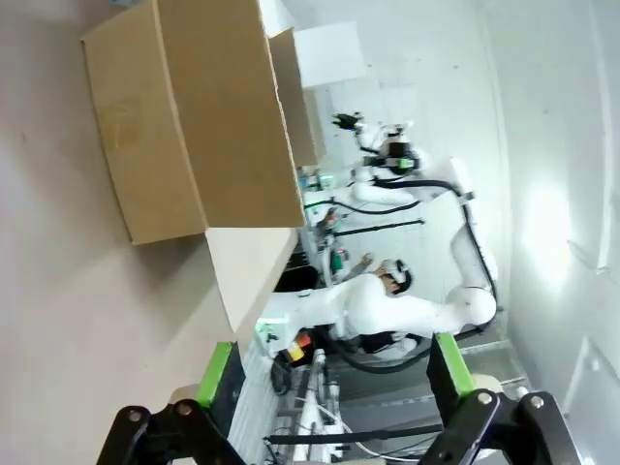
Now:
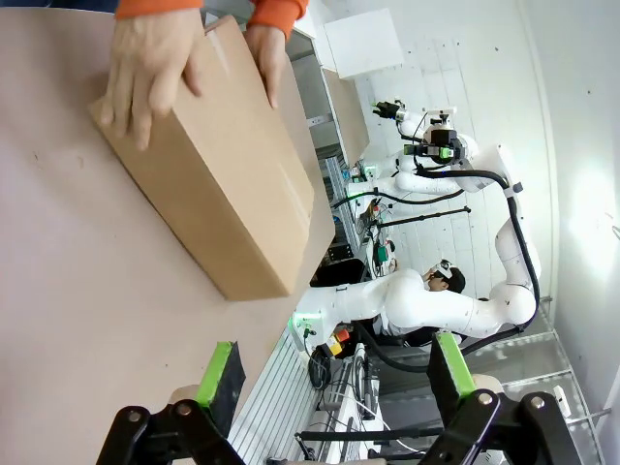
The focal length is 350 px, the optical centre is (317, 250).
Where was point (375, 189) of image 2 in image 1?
[332, 198]
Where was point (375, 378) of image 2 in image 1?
[334, 383]
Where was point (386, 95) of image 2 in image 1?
[344, 107]
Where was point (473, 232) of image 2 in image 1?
[426, 243]
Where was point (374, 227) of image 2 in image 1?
[330, 235]
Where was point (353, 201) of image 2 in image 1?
[310, 210]
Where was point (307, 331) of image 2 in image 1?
[270, 336]
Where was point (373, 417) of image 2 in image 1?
[334, 422]
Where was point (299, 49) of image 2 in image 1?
hidden
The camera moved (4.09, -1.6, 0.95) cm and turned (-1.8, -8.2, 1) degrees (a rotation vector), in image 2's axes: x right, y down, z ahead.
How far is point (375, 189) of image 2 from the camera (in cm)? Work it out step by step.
Same point in image 1: (332, 198)
Lens distortion: small
With the camera's turn undone = (332, 198) rotated by (1.8, 8.2, -1) degrees = (382, 185)
Shift in x = 382 − 375 = 7 px, too small to triangulate
Depth by eye ≈ 197.4 cm
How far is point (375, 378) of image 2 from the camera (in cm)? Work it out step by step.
Same point in image 1: (334, 383)
Lens distortion: too large to triangulate
Depth by eye ≈ 141.3 cm
